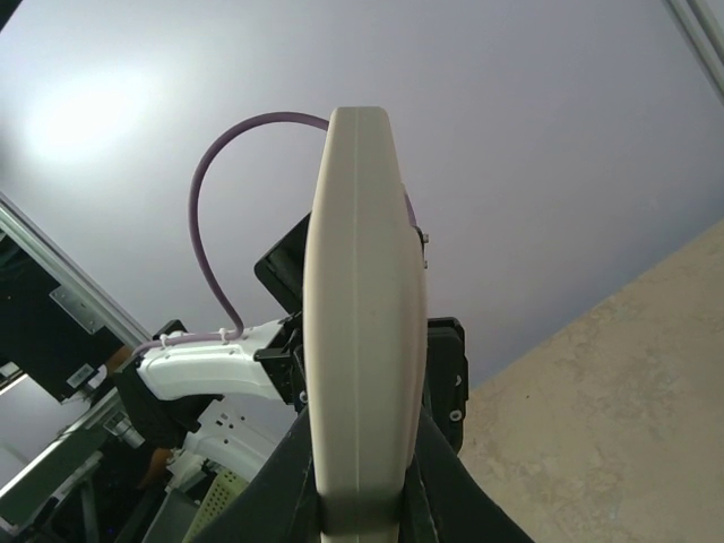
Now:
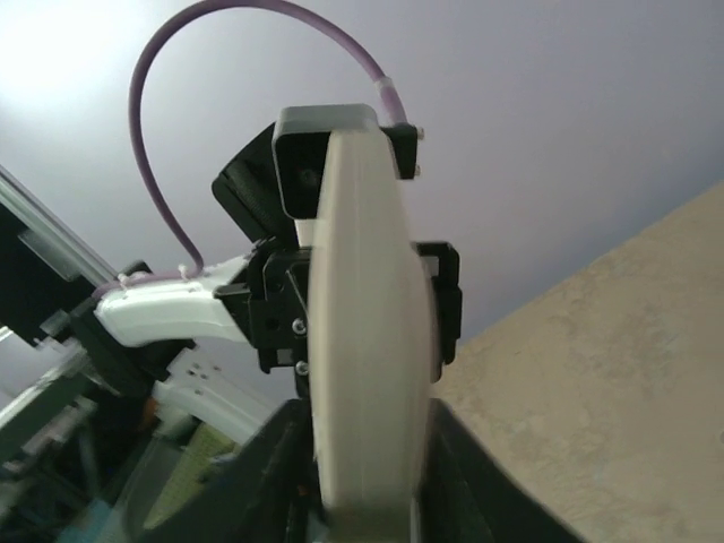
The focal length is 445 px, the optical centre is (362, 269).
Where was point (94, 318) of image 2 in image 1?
[136, 374]
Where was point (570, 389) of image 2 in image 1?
[581, 431]
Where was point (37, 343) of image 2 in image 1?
[63, 398]
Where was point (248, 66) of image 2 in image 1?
[269, 136]
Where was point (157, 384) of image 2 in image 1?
[189, 434]
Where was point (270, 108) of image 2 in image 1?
[289, 172]
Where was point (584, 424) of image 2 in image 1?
[596, 464]
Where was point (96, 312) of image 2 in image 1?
[139, 369]
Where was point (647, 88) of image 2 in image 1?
[632, 148]
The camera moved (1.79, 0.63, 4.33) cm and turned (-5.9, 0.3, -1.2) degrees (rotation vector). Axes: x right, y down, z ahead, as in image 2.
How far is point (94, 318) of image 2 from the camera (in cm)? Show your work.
In image 1: (136, 374)
Lens distortion: small
Corrected for the turn = (136, 374) rotated by (5.9, -0.3, 1.2) degrees = (136, 322)
Shift in x = 136 - 94 = 42 px
Pixels from centre = 136 - 362 = -226 px
Depth = (focal length * move right - pixels from centre * move ahead) / shift = (445 * 1.79 - (-226) * 4.33) / 42 = (796.55 - (-978.58)) / 42 = 1775.13 / 42 = 42.3 cm
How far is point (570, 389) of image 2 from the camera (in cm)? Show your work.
In image 1: (581, 431)
Lens distortion: small
Corrected for the turn = (581, 431) rotated by (5.9, -0.3, 1.2) degrees = (568, 385)
Shift in y = 385 - 389 = -4 px, too small to triangulate
Estimated depth: about 53.2 cm
